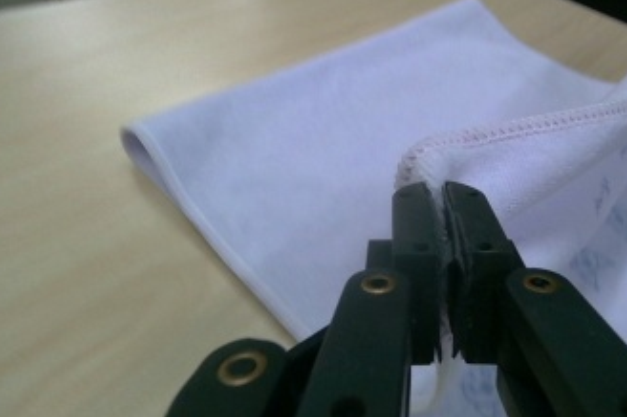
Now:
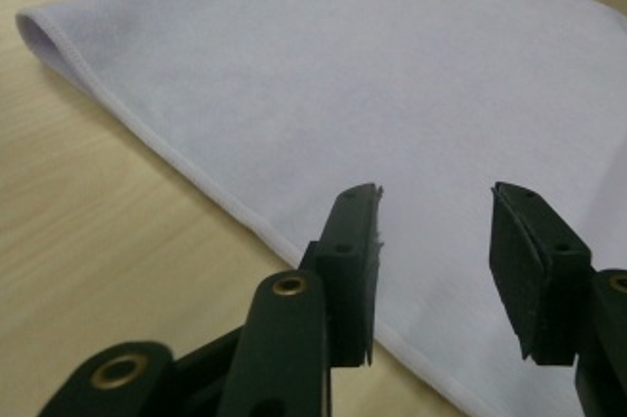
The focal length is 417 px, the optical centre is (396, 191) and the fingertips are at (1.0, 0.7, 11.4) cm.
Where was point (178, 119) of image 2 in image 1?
[254, 234]
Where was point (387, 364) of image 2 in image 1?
out of view
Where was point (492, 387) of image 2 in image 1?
out of view
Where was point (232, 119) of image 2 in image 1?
[303, 235]
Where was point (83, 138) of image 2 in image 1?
[168, 247]
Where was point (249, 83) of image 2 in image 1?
[319, 194]
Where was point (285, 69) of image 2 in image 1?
[353, 180]
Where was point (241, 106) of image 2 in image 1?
[312, 220]
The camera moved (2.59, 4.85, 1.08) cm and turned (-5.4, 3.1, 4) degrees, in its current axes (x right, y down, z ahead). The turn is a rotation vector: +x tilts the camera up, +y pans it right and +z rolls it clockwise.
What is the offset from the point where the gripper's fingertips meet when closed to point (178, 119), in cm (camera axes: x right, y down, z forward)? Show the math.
In image 1: (254, 234)
Lens distortion: small
Corrected for the turn = (254, 234) rotated by (5.4, -3.1, -4) degrees = (231, 206)
Shift in y = 206 - 119 = 87 px
Pixels from centre = 206 - 191 = 15 px
Depth = (focal length * move down - pixels from centre * move ahead) / shift = (417 * 4.85 - 15 * 1.08) / 87 = (2022.45 - 16.2) / 87 = 2006.25 / 87 = 23.1 cm
Right of the camera = (x - centre x) * depth / focal length = (178 - 396) * 23.1 / 417 = -12.1 cm
Down from the camera = (y - centre y) * depth / focal length = (119 - 191) * 23.1 / 417 = -4.0 cm
Offset = (right, down, depth) - fingertips = (-12.1, -4.0, 23.1) - (1.0, 0.7, 11.4) = (-13.1, -4.7, 11.7) cm
Between the fingers? no
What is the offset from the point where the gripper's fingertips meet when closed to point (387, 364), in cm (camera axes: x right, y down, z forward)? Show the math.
In image 1: out of view, so can't triangulate
Estimated depth ≈ 16.7 cm
Right of the camera = (x - centre x) * depth / focal length = (387 - 396) * 16.7 / 417 = -0.4 cm
Down from the camera = (y - centre y) * depth / focal length = (364 - 191) * 16.7 / 417 = 6.9 cm
Offset = (right, down, depth) - fingertips = (-0.4, 6.9, 16.7) - (1.0, 0.7, 11.4) = (-1.4, 6.2, 5.3) cm
Between the fingers? no
